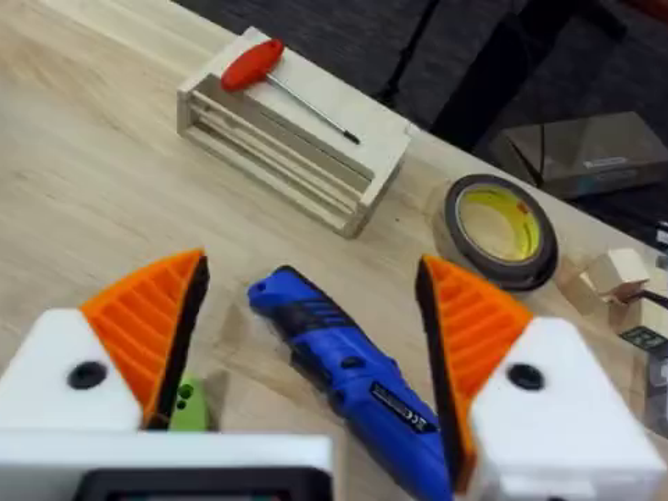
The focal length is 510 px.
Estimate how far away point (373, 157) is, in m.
0.422
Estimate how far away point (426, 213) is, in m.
0.476
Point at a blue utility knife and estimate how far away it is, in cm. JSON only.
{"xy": [351, 369], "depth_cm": 34.6}
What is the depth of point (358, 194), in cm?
41.0
